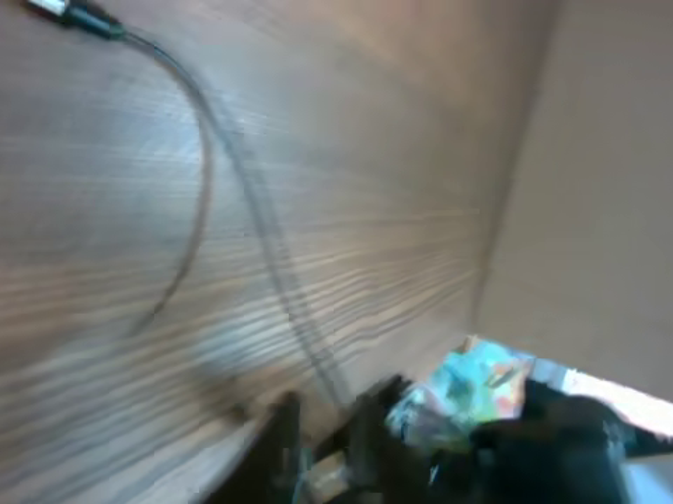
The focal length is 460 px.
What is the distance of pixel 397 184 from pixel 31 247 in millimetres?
311

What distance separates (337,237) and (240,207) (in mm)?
116

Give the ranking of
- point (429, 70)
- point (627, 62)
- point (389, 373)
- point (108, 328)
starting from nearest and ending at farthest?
point (108, 328)
point (429, 70)
point (389, 373)
point (627, 62)

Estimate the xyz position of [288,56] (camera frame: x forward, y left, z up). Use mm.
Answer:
(246, 26, 106)

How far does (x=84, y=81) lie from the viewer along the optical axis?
16.1 centimetres

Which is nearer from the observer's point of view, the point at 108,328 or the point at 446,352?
the point at 108,328

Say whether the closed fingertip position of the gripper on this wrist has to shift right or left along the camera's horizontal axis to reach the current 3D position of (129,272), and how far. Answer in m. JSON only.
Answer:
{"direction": "left", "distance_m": 0.090}

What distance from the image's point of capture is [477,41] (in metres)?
0.488

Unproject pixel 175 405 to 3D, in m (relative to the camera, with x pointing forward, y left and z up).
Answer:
(0.251, 0.089, -0.085)

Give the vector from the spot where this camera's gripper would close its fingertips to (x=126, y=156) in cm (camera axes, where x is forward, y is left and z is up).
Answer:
(8.8, 8.4, 7.3)

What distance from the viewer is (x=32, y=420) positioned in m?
0.181

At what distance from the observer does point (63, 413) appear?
19.2 centimetres

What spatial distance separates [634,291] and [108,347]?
2.740 ft

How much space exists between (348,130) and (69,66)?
19.5cm

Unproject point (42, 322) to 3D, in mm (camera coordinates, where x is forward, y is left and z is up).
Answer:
(173, 113, -27)

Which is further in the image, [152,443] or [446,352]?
[446,352]

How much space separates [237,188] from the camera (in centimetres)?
24.3

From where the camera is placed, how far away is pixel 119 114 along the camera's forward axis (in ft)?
0.576

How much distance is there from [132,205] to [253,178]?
0.244 ft

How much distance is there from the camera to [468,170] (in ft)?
1.952

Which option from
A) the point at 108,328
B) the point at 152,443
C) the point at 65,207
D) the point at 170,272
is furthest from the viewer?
the point at 152,443

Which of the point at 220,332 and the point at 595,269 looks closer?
the point at 220,332

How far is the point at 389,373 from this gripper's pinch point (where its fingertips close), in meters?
0.485

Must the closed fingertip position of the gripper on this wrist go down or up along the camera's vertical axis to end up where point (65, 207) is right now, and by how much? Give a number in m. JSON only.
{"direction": "up", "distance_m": 0.050}

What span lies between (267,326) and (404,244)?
8.47 inches

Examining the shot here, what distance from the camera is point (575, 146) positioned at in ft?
2.618

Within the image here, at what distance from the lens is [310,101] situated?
0.274 m
